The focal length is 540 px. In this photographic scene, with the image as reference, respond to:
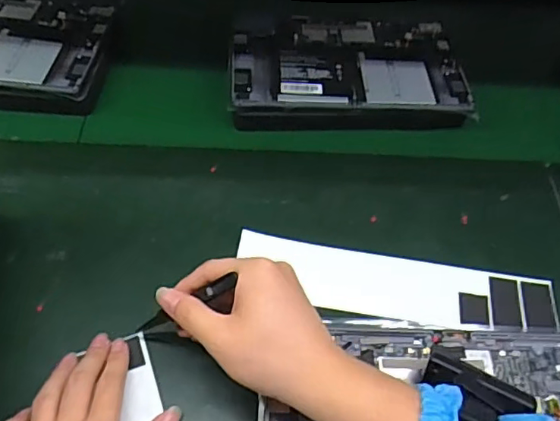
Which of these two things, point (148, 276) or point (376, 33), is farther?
point (376, 33)

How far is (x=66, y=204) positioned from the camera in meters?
0.479

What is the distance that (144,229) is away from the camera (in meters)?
0.474

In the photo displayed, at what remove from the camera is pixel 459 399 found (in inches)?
12.26

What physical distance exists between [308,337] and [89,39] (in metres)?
0.439

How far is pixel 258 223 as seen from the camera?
1.585 feet

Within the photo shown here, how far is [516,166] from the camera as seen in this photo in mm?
546

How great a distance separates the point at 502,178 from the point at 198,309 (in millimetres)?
343

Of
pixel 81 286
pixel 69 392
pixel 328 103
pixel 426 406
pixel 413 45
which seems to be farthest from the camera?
pixel 413 45

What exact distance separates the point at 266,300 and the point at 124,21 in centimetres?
44.6

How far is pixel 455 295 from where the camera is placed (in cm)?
45.6

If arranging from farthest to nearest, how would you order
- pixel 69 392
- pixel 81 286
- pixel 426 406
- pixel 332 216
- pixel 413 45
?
pixel 413 45 → pixel 332 216 → pixel 81 286 → pixel 69 392 → pixel 426 406

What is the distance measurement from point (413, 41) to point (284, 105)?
18.2 cm

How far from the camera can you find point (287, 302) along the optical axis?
0.339 m

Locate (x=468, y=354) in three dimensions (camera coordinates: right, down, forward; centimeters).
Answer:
(13.9, 10.6, 40.2)

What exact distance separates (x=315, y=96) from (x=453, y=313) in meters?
0.256

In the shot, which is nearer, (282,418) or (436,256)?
(282,418)

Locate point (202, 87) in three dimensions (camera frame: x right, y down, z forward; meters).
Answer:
(-0.086, -0.138, 0.607)

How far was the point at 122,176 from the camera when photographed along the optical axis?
50.4 centimetres

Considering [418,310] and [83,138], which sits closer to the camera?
[418,310]

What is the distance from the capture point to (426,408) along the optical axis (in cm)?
30.8

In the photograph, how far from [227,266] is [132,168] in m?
0.202

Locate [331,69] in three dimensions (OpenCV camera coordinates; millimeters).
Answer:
(55, -152, 588)
